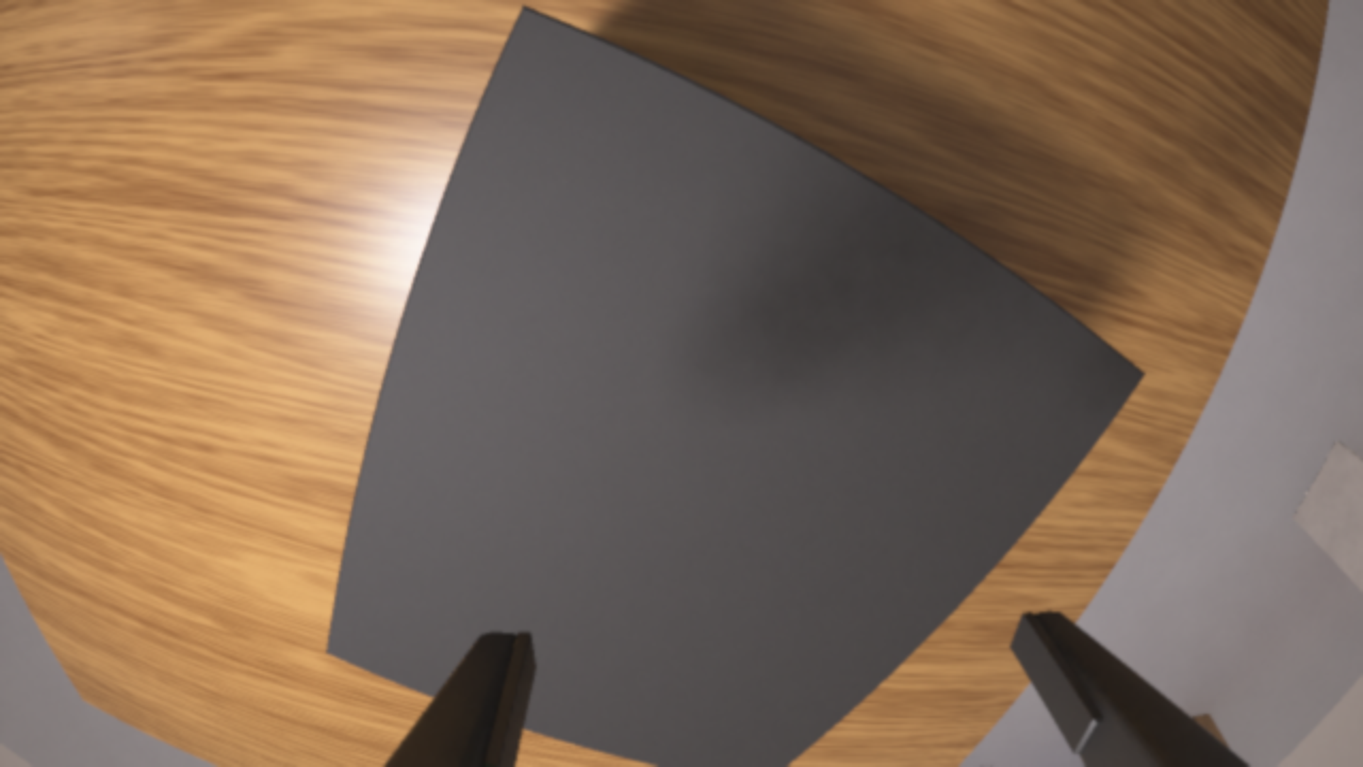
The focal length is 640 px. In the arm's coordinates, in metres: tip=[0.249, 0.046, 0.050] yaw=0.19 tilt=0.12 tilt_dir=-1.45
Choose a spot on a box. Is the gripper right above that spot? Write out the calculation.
Box: pixel (695, 418)
Going straight down, the gripper lands at: (750, 438)
Offset right in the image ≈ -0.013 m
Offset up in the image ≈ 0.005 m
Image right, in the arm's axes = (cos(yaw), sin(yaw)) = (cos(0.19), sin(0.19)) = (0.982, 0.189)
Image up, in the arm's axes = (-sin(yaw), cos(yaw)) = (-0.189, 0.982)
Move = offset right · image right + offset up · image up = -0.013 · (0.982, 0.189) + 0.005 · (-0.189, 0.982) = (-0.014, 0.002) m
Goal = tip + move = (0.249, 0.046) + (-0.014, 0.002) = (0.235, 0.048) m
Length of the move = √((-0.014)² + 0.002²) = 0.014 m
Lined up (within 0.02 m)? 0.014 < 0.02, so yes
